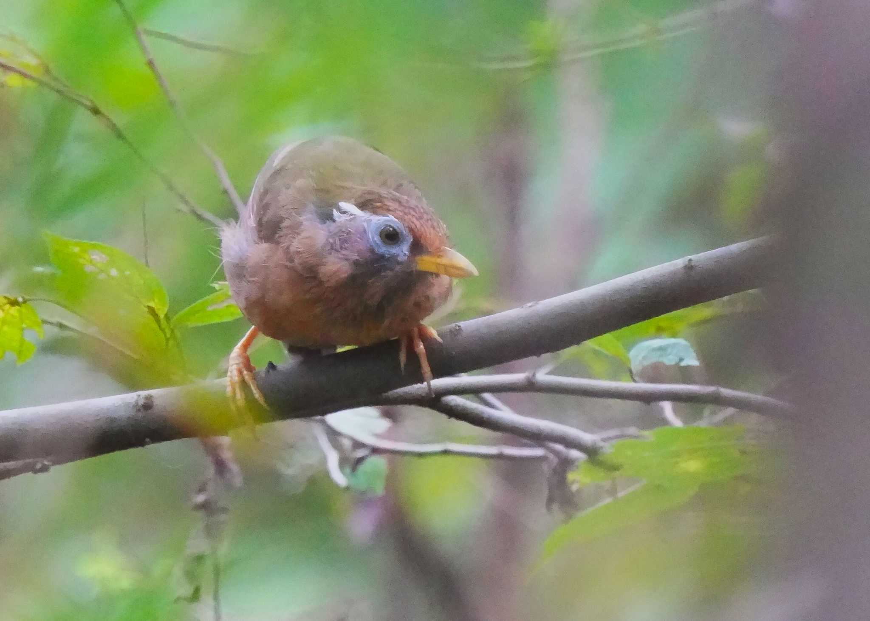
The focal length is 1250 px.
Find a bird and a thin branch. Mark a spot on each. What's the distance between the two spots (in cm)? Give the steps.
Bird: at (335, 256), depth ~ 40.6 cm
Thin branch: at (586, 390), depth ~ 40.2 cm
Difference in the image plane ~ 9.2 cm
Depth difference = 40.6 - 40.2 = 0.4 cm
Distance = sqrt(difference in the image plane**2 + depth difference**2) = sqrt(9.2**2 + 0.4**2) = 9.2 cm
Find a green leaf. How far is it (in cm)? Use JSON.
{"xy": [658, 475], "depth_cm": 37.3}
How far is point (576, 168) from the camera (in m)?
0.585
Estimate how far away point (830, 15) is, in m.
0.235
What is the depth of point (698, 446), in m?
0.366
